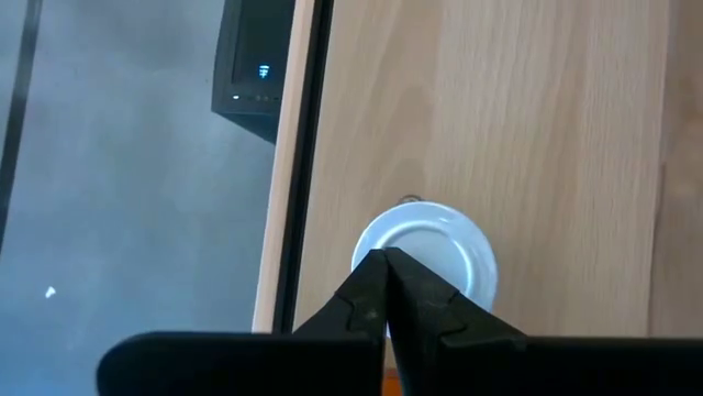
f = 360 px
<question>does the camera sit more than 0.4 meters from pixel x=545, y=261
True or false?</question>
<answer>false</answer>
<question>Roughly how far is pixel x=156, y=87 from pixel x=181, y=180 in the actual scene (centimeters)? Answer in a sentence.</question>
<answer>From pixel x=156, y=87 to pixel x=181, y=180 it is 35.3 centimeters.</answer>
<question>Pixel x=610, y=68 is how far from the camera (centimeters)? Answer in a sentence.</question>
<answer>Relative to the camera, pixel x=610, y=68 sits at a depth of 19.8 centimeters.</answer>
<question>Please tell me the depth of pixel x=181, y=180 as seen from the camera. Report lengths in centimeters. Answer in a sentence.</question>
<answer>Pixel x=181, y=180 is at a depth of 119.1 centimeters.</answer>
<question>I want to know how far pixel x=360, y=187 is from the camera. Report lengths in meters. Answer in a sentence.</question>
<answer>Measured from the camera, pixel x=360, y=187 is 0.220 meters away.</answer>
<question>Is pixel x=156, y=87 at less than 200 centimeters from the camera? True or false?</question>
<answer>true</answer>
